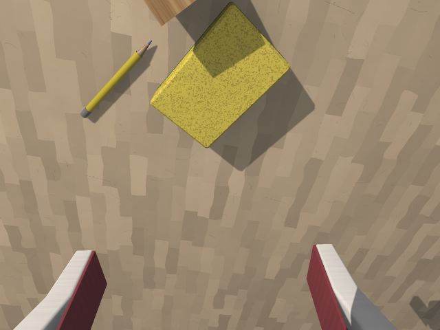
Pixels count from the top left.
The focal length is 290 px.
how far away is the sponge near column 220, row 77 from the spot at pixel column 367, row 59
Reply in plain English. approx 13.7 cm
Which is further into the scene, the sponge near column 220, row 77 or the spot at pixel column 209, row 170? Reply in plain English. That would be the spot at pixel column 209, row 170.
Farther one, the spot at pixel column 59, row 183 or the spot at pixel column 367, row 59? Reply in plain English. Farther: the spot at pixel column 59, row 183
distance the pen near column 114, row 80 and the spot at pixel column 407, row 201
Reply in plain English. I get 35.7 cm.
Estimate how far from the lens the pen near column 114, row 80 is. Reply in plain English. Somewhere near 26.6 cm.
